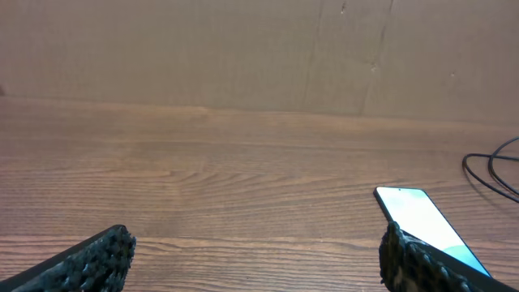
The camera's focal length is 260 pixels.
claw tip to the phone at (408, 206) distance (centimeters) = 33.5
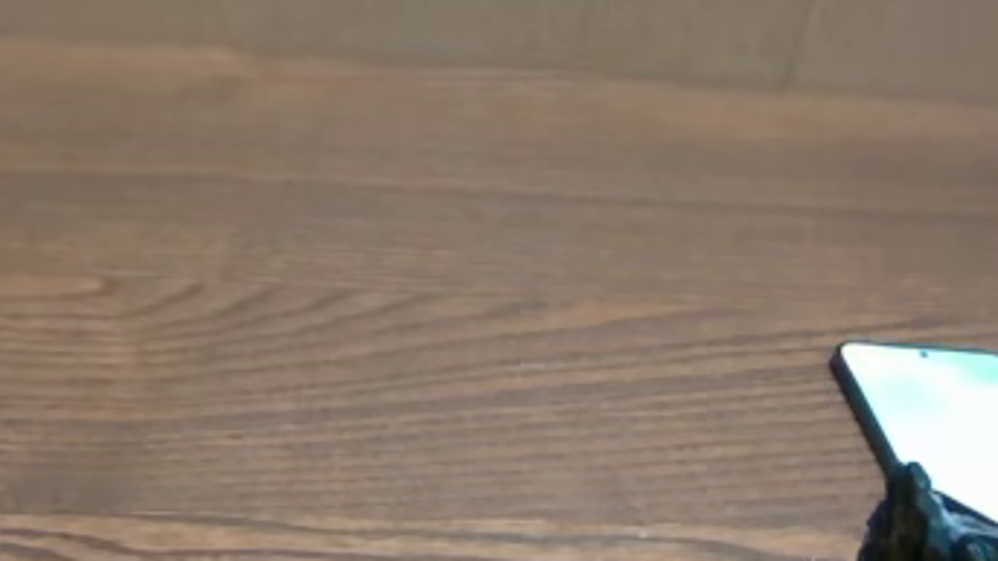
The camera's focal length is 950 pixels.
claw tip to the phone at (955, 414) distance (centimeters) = 33.7
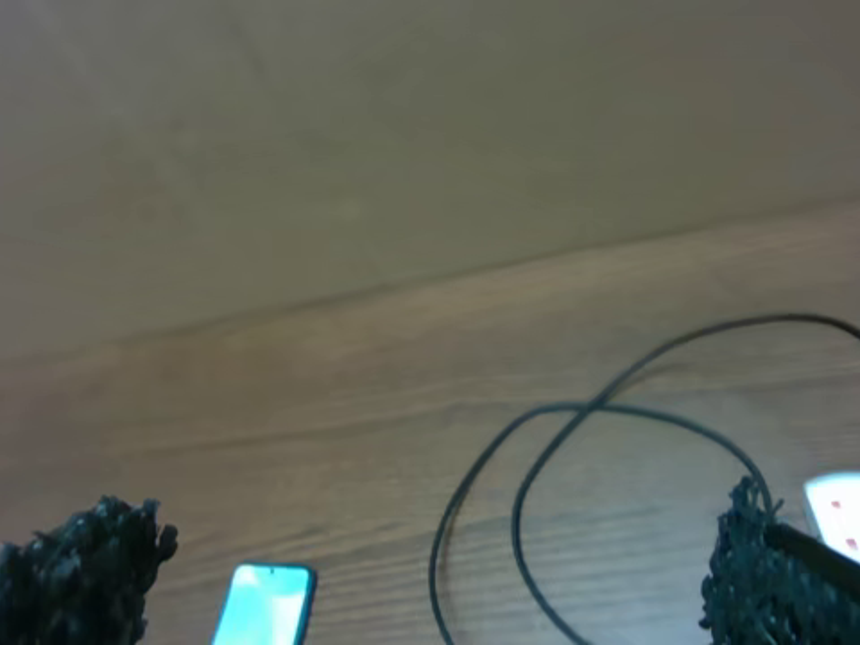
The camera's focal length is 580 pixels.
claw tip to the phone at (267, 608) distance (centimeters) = 41.7
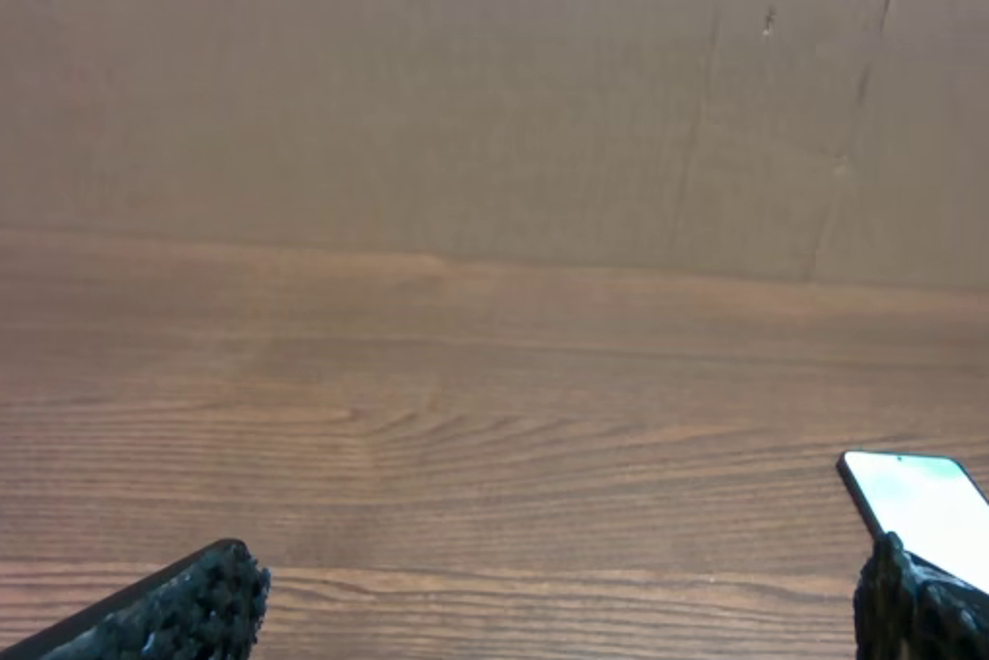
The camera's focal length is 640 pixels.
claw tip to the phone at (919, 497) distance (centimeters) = 33.8
